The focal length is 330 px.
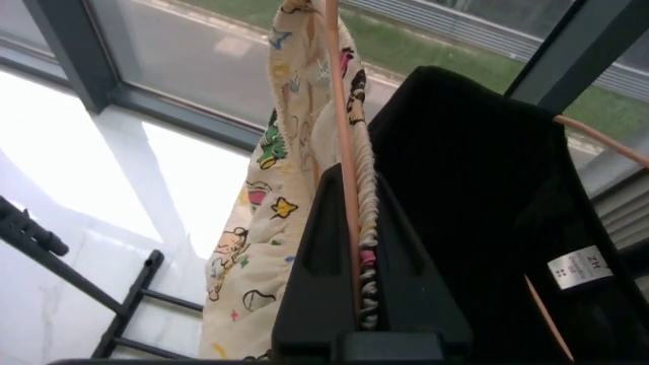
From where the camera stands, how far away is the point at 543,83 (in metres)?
0.777

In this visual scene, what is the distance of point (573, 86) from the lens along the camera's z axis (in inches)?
28.15

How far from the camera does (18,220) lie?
1.702 feet

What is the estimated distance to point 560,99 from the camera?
0.747m

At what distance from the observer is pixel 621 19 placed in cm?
59.1
